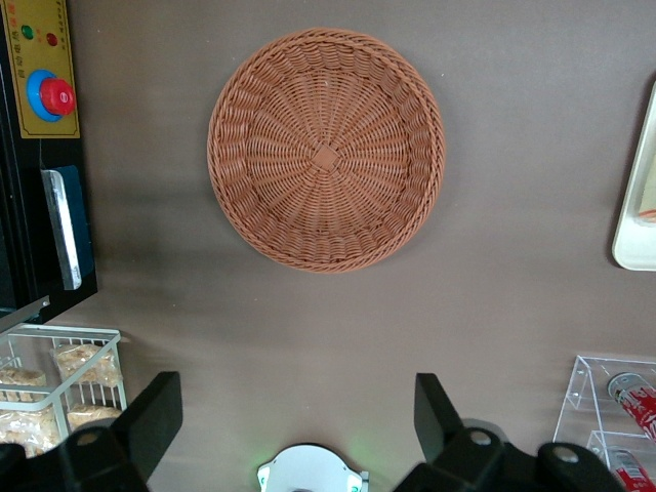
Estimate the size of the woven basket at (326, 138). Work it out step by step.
Actual size ≈ 29.0 cm
Opposite edges: (326, 29), (326, 272)
Size in the image = 272 − 29 = 243 px
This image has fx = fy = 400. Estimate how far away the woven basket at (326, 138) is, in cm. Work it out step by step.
Distance = focal length × actual size ÷ size in the image = 400 × 29.0 ÷ 243 = 47.7 cm
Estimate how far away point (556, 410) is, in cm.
63.8
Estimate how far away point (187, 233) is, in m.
0.59
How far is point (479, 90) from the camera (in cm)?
49.7
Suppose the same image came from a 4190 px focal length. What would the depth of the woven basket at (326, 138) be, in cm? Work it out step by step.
Distance = focal length × actual size ÷ size in the image = 4190 × 29.0 ÷ 243 = 500.0 cm
